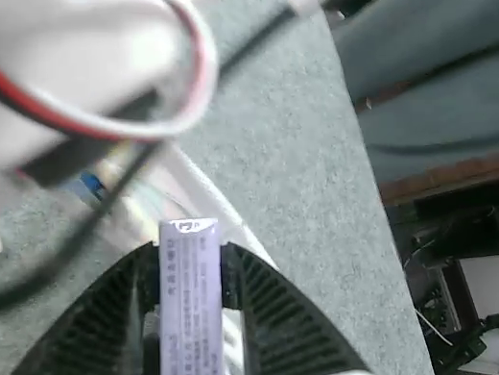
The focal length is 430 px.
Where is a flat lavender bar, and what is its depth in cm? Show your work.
Position in the image: (189, 339)
Endpoints: (160, 328), (221, 326)
Apparent size = sqrt((221 - 160)^2 + (328 - 326)^2) = 61 px
Actual size ≈ 1.7 cm
Depth = focal length * actual size / apparent size = 430 * 1.7 / 61 = 12.0 cm
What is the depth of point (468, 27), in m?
0.676
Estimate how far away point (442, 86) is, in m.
0.753
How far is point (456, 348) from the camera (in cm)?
142.5
